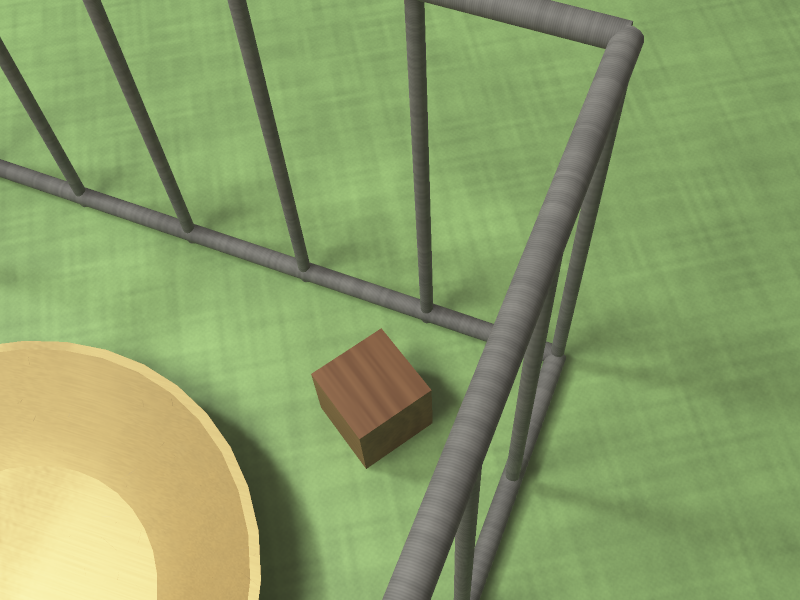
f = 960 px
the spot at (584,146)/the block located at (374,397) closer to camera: the spot at (584,146)
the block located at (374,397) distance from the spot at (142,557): 3.4 inches
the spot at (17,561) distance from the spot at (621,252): 8.8 inches
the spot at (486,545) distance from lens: 11.2 inches
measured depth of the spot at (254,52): 9.6 inches
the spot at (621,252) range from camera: 13.5 inches
